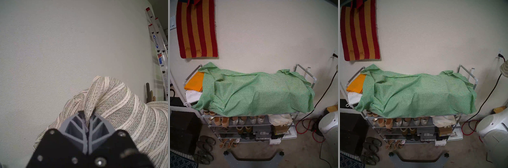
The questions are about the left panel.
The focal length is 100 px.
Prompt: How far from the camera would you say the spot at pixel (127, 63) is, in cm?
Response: around 92.7 centimetres

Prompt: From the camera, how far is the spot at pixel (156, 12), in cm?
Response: around 187.3 centimetres

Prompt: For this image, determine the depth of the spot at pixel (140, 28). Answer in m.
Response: around 1.164 metres

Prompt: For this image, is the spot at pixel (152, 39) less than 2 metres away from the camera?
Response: yes

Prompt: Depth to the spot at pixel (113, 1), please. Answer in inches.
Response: around 35.1 inches

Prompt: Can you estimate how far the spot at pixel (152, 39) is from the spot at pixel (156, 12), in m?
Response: around 1.306 metres

